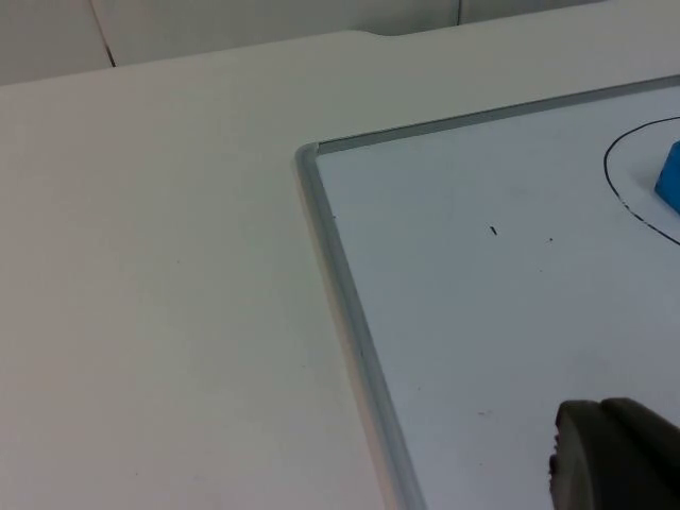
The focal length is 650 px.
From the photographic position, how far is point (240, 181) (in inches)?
22.85

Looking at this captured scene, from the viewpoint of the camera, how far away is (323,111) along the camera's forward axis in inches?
25.25

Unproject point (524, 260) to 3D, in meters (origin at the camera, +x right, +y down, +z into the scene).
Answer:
(0.138, -0.004, 0.501)

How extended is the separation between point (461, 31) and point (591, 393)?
45.5 centimetres

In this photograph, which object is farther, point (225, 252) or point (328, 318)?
point (225, 252)

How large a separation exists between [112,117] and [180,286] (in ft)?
0.796

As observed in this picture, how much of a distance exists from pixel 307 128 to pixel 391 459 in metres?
0.342

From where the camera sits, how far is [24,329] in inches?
19.00

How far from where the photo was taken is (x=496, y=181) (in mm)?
561

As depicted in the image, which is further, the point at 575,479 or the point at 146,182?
the point at 146,182

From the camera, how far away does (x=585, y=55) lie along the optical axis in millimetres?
678

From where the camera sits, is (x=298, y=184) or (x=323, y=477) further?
(x=298, y=184)

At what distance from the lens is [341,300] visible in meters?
0.486

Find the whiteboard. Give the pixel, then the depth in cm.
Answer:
[352,317], 47.5 cm

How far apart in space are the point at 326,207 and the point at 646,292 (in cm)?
25.5

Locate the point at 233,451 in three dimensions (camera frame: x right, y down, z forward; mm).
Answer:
(-70, 116, 412)

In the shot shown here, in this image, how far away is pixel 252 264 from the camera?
0.515m

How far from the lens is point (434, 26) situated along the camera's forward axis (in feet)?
2.646
